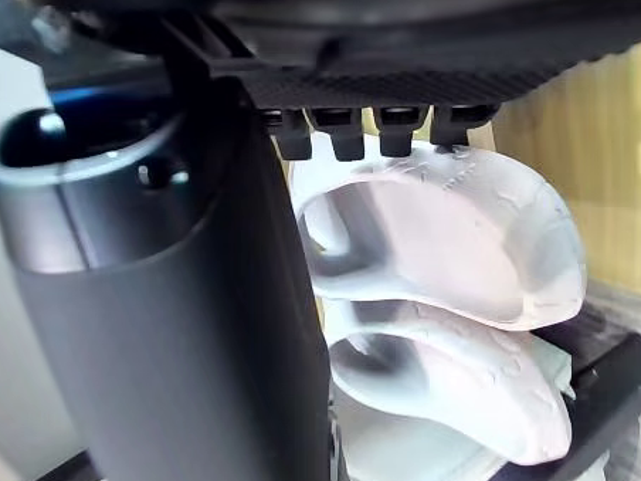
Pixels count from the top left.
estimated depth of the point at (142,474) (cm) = 6.9
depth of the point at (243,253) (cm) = 6.1
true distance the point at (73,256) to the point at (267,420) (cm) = 3.6
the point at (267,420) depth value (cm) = 6.8
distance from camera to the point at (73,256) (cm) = 5.2
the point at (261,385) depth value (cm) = 6.6
